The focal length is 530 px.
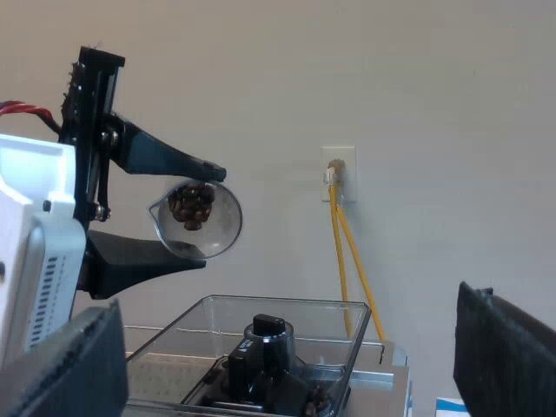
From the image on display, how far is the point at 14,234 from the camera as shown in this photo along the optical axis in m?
0.22

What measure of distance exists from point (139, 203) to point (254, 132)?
336 mm

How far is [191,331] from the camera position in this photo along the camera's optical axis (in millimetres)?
458

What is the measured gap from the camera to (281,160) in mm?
1156

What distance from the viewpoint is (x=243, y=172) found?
1184 millimetres

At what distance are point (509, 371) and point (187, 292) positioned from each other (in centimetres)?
124.1

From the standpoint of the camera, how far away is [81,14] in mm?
1193

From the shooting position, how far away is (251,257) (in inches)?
48.27

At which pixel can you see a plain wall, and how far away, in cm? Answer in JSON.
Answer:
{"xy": [434, 105], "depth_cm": 106.2}

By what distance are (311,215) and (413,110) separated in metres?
0.31

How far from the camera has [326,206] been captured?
1153 mm

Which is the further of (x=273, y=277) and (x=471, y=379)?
(x=273, y=277)

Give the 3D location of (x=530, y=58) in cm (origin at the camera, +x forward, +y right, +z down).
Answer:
(100.2, 45.8, -29.8)

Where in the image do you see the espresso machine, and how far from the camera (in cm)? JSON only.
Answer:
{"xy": [382, 379], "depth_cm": 43.0}

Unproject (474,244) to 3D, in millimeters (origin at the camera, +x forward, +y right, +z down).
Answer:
(1103, 391, 55)

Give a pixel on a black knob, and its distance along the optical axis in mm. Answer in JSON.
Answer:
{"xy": [266, 334], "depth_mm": 380}

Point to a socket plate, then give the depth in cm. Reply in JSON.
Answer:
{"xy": [349, 156], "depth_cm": 111.9}

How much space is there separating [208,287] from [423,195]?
1.783ft

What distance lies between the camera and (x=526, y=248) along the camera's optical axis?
107.7cm

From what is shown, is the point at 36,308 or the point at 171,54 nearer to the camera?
the point at 36,308

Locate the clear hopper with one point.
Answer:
[339, 334]

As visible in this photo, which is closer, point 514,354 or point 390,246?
point 514,354
